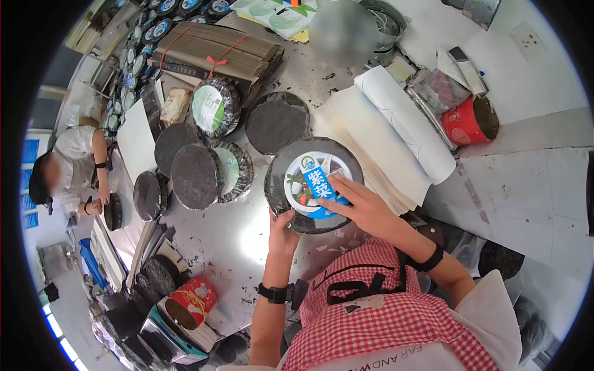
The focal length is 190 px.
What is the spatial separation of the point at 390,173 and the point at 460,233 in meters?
0.695

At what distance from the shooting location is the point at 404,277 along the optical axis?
36.2 cm

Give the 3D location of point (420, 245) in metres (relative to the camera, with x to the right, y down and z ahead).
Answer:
(0.210, 0.100, 0.316)

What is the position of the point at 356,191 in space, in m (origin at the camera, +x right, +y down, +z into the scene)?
(0.084, -0.003, 0.352)

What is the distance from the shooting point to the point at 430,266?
0.992 ft

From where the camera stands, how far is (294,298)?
0.364 meters

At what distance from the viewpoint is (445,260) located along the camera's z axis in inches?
11.12

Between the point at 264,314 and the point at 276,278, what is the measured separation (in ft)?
0.284

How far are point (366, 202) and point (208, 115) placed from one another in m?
0.525

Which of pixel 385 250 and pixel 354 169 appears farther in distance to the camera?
pixel 385 250

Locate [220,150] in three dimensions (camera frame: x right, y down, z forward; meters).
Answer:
(-0.285, -0.134, 0.545)

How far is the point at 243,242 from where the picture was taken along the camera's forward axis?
623 millimetres

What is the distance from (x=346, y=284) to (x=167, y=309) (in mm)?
737

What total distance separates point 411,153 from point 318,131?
31.3 centimetres

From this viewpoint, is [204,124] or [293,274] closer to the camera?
[204,124]

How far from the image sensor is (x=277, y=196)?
379mm

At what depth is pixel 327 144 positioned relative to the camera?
0.396 metres

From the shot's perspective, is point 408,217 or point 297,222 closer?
point 297,222

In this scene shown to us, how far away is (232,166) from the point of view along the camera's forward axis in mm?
549

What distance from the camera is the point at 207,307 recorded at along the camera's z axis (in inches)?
22.18

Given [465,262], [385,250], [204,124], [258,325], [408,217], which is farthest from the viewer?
[408,217]

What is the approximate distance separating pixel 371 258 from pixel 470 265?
0.588 metres

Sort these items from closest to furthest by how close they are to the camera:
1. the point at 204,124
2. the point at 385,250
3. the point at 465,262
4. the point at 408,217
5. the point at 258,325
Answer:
the point at 258,325, the point at 385,250, the point at 204,124, the point at 465,262, the point at 408,217
